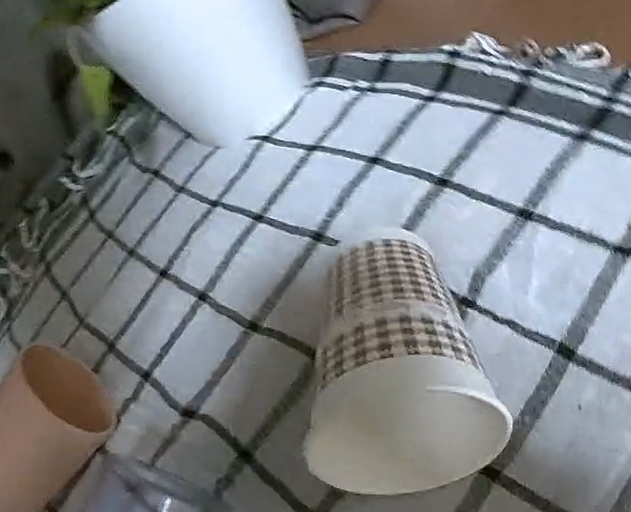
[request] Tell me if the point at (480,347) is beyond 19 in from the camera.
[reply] nope
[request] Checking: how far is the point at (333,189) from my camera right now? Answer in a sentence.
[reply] The point at (333,189) has a depth from the camera of 0.340 m.
